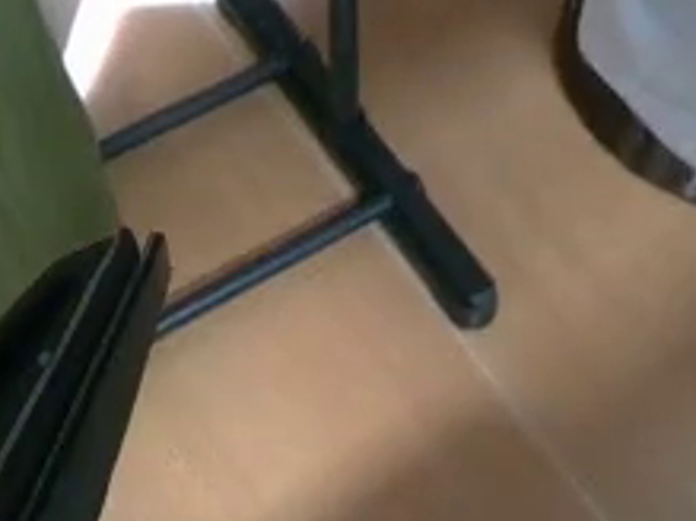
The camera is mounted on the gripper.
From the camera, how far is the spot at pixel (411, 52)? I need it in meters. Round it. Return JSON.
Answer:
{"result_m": 0.89}
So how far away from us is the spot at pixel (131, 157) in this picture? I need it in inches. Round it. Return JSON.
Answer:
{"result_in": 33}
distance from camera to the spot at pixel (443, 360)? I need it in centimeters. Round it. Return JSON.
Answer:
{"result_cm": 77}
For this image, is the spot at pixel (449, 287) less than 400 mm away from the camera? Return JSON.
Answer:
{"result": false}
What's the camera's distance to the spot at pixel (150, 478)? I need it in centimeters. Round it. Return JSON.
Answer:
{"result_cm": 74}
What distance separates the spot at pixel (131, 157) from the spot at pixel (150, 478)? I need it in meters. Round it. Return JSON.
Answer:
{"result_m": 0.26}
